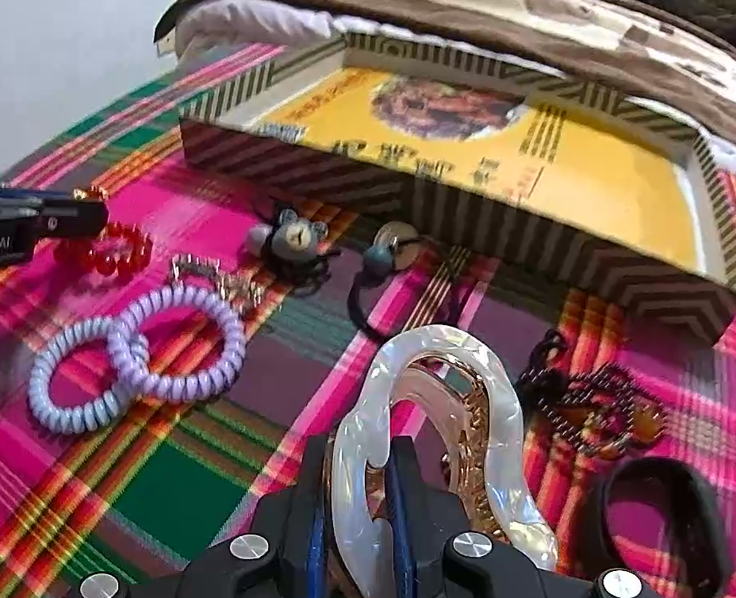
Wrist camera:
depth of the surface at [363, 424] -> Depth: 103 millimeters.
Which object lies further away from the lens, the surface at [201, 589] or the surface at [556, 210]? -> The surface at [556, 210] sits farther back.
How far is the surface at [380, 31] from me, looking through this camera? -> Depth: 683 millimeters.
